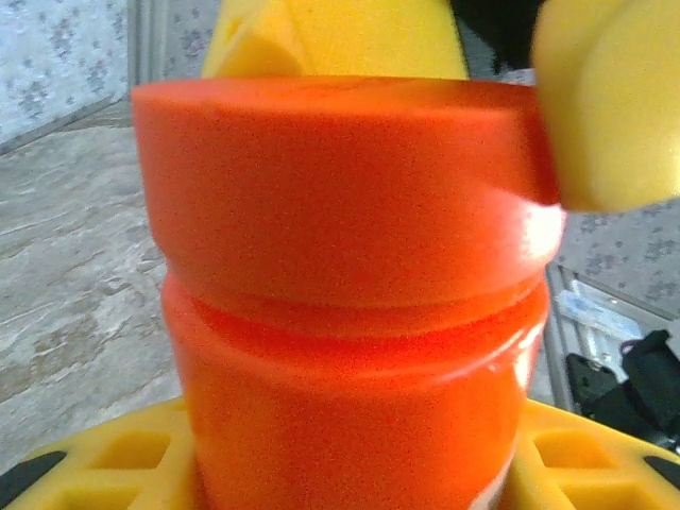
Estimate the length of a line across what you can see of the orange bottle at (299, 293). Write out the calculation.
Real size ≈ 5.1 cm
Opposite edges: (163, 293), (546, 293)
Size in the image = 546 − 163 = 383 px
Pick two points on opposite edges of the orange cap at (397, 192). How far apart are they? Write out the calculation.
Real size ≈ 4.6 cm
Opposite edges: (146, 192), (557, 192)
Size in the image = 557 − 146 = 411 px
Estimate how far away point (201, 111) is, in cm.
3.8
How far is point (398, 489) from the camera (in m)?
0.050
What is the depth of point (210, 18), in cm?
61.6
